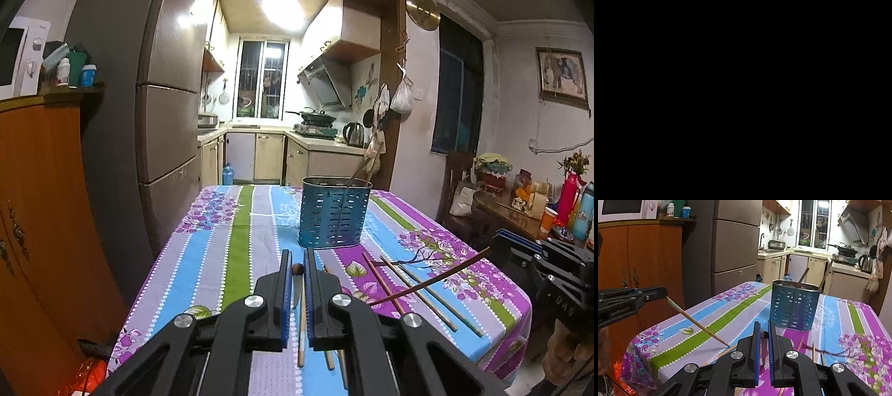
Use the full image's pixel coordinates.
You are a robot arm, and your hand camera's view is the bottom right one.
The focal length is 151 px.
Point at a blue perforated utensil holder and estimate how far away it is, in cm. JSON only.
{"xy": [794, 307], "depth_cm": 45.4}
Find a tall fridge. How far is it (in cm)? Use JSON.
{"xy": [727, 216], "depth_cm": 91.6}
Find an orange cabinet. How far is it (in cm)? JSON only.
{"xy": [641, 256], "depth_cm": 65.1}
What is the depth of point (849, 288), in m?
1.517
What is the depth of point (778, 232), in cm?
350.0
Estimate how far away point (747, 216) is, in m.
1.119
